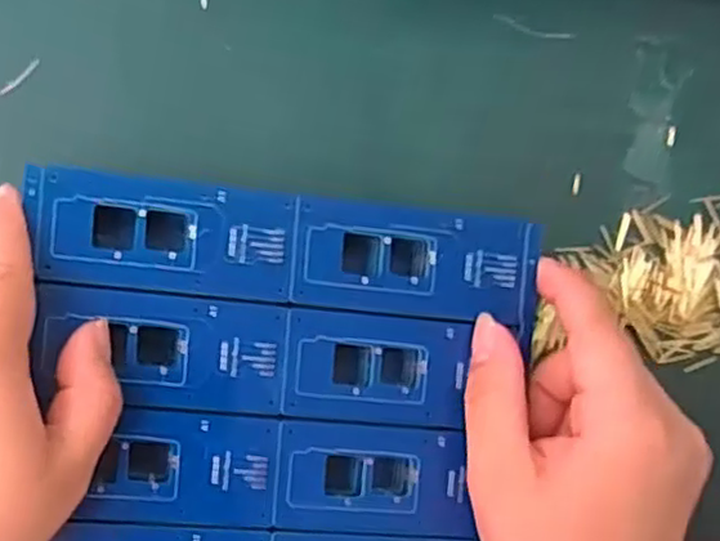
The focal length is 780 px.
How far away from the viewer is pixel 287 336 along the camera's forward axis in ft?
0.922

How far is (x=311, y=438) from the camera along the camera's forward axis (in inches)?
10.93

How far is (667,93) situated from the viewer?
358mm

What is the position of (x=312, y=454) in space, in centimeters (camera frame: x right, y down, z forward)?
(-1.8, 6.7, 27.7)

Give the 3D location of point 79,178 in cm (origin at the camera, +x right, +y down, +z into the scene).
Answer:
(-9.7, -3.0, 26.7)

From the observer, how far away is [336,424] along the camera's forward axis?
0.926ft

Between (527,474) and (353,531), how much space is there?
0.065 metres

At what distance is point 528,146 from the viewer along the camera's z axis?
0.344 m

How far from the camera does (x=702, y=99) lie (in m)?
0.361

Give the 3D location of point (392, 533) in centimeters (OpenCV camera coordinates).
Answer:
(1.1, 9.8, 28.3)

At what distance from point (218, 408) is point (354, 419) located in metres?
0.051

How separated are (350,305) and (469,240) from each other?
52mm

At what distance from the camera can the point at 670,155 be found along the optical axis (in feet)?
1.165

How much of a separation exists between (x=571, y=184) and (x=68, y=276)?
20.2 centimetres

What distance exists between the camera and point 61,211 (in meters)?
0.263

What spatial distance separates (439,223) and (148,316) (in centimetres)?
11.3

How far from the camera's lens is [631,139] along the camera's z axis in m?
0.350

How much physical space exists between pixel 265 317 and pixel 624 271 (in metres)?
0.154
